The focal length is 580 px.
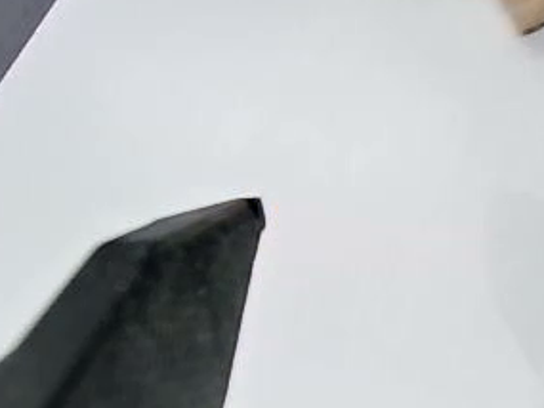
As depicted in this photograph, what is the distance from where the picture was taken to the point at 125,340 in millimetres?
66

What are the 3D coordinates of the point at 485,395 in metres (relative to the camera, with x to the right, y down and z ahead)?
(0.059, 0.054, 0.154)

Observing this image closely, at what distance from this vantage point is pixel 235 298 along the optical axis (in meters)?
0.10

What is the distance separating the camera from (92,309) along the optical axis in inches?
2.62

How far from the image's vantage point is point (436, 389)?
0.16m

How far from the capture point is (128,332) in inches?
2.63

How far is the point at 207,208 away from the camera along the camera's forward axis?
0.10 m

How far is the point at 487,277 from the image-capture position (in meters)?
0.17

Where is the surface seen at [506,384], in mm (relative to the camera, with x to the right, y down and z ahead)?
(64, 50, 151)

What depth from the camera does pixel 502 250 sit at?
17.0 centimetres

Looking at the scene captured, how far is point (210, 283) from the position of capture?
0.280 ft
